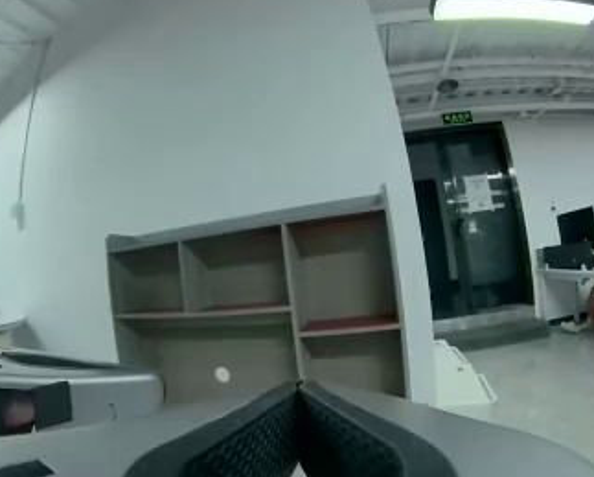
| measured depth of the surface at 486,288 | 279 centimetres |
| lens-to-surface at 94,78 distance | 105 centimetres |
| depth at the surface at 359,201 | 74 centimetres |
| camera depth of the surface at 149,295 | 89 centimetres |
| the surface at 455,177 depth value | 295 centimetres |
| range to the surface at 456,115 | 235 centimetres |
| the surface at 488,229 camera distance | 282 centimetres |
